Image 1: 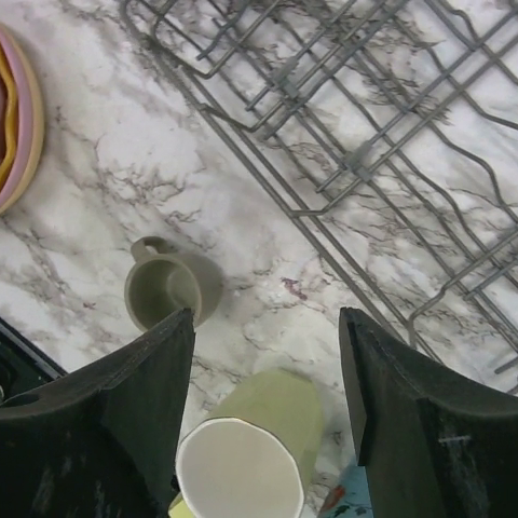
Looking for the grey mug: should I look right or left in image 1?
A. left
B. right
A
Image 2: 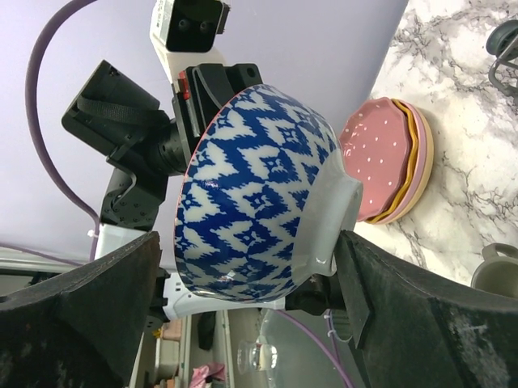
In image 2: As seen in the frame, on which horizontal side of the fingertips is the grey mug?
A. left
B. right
B
